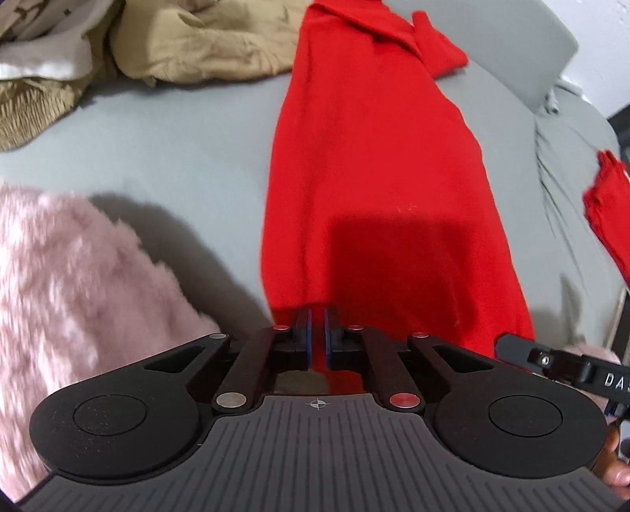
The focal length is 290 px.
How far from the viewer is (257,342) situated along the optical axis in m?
0.090

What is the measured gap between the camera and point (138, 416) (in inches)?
1.90

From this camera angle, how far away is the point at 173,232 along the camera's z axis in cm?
16.2

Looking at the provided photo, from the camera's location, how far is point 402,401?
5.9cm

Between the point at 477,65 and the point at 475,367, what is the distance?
641 millimetres

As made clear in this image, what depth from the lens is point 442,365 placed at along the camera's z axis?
0.073 m

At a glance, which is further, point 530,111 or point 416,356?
point 530,111

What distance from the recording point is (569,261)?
0.344 m

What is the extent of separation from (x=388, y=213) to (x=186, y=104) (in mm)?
173

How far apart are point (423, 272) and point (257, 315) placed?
0.372 feet

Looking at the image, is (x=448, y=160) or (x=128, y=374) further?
(x=448, y=160)

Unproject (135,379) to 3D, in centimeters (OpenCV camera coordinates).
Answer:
(-5.0, 3.5, 6.1)

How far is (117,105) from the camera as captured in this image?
0.545 feet

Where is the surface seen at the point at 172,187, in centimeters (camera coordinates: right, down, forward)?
(-9.7, -3.9, 16.8)

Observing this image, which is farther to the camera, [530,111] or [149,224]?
[530,111]

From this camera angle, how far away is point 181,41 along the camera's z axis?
0.156m

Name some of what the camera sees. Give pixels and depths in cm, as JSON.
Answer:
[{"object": "red shirt", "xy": [370, 166], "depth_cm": 22.2}]

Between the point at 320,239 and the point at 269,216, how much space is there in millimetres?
35
